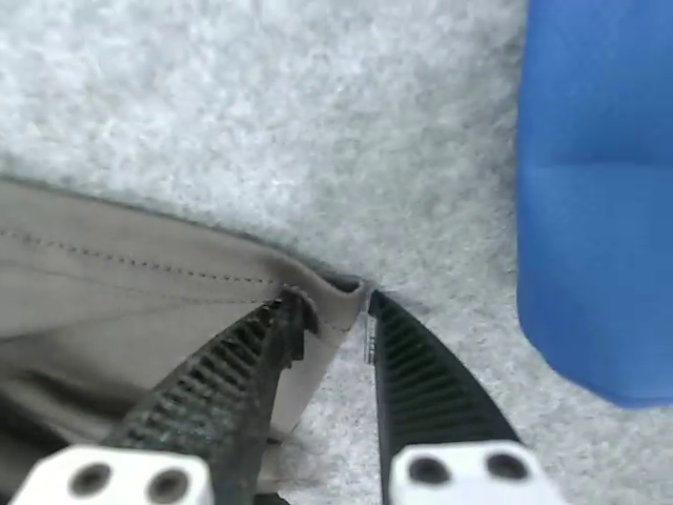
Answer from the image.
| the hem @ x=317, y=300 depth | 116 mm. |
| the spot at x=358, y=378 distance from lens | 135 mm. |
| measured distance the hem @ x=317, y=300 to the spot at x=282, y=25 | 61 mm. |
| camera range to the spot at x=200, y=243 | 111 mm. |
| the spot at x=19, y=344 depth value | 125 mm. |
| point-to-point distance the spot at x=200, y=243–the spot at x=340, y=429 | 75 mm. |
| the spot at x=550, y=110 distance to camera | 76 mm. |
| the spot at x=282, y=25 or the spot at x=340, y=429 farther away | The spot at x=340, y=429. |
